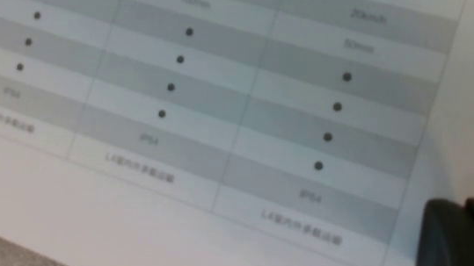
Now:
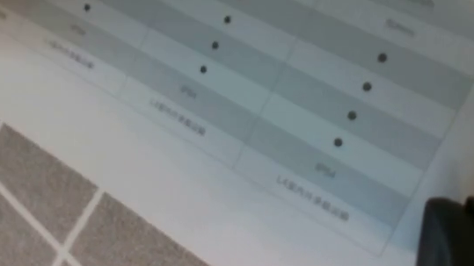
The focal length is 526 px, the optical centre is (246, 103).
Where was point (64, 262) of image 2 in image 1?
out of view
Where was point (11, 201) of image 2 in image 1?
out of view
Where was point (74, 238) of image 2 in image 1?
out of view
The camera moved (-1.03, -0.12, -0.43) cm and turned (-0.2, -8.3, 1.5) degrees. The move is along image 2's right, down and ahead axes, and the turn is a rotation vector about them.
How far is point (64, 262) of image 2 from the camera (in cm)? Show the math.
In image 1: out of view, so can't triangulate
Depth by eye ≈ 17.6 cm
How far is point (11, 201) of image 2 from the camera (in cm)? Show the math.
In image 1: out of view, so can't triangulate
Depth by eye ≈ 18.7 cm
